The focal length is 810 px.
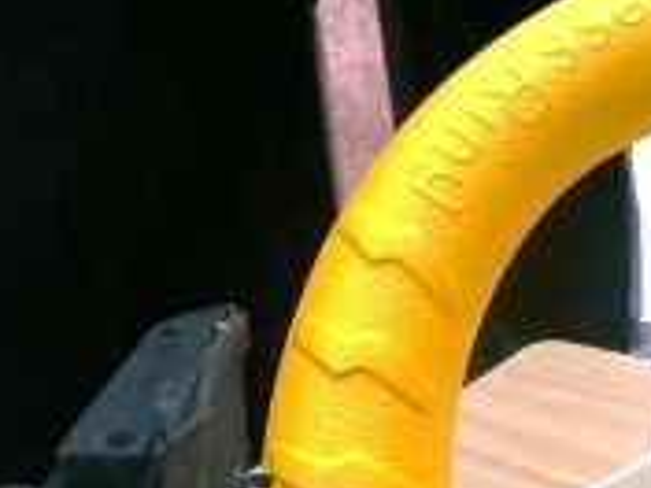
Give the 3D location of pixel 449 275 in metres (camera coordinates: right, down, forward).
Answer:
(0.026, 0.007, 0.166)

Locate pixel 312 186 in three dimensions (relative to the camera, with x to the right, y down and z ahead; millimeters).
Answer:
(-19, -99, 1452)

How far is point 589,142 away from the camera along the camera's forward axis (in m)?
0.183

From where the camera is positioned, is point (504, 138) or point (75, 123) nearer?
point (504, 138)

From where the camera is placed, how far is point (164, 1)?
3.938 feet

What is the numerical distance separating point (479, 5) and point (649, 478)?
137.5 centimetres

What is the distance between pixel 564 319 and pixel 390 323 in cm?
178.2

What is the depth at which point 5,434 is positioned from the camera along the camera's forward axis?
3.690 ft

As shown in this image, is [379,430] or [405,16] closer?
[379,430]

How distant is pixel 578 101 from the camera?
0.590 ft

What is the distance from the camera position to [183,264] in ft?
4.220

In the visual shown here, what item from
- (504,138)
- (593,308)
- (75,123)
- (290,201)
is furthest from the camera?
(593,308)

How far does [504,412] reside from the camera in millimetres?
539

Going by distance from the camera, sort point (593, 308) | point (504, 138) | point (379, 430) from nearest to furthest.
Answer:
point (379, 430)
point (504, 138)
point (593, 308)

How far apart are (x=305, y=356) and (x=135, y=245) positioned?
3.612 ft

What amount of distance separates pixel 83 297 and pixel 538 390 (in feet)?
2.608

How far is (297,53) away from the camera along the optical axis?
1.391 metres

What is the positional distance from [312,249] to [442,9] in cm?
47.5

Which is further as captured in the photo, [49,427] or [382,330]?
[49,427]

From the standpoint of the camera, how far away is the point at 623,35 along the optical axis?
18.1 centimetres

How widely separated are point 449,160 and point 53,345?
1.079 m

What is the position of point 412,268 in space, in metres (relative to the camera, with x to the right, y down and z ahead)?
(0.018, 0.005, 0.164)

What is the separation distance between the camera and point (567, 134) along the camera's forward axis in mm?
180
